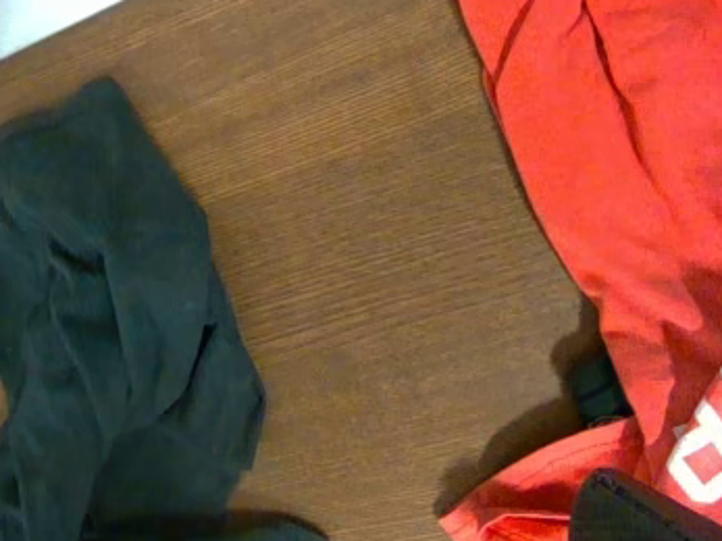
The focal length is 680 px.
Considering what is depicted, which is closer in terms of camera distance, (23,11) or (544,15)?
(544,15)

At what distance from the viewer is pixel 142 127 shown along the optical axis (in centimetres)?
41.4

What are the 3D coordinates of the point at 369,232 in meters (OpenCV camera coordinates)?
(0.004, -0.022, 0.385)

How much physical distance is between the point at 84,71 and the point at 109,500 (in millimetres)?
276

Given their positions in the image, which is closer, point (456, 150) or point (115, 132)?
point (456, 150)

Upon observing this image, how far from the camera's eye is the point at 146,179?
40.4 centimetres

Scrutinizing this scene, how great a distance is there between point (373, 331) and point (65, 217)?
19.7 cm

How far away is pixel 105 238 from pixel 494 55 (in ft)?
0.784

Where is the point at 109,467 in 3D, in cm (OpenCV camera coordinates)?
(-15.5, 12.1, 40.1)

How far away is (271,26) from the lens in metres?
0.401

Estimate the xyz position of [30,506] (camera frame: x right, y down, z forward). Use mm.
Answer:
(-191, 137, 372)

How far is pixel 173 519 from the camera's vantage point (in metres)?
0.395

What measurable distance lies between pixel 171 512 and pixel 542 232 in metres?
0.266

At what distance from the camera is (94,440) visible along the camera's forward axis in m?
0.376

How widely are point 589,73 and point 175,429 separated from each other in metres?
0.296

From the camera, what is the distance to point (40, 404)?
14.97 inches

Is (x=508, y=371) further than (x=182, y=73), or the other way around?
(x=182, y=73)

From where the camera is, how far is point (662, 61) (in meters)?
0.346

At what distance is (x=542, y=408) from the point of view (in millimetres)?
363

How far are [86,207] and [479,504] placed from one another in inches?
10.95

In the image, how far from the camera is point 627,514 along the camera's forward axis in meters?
0.087
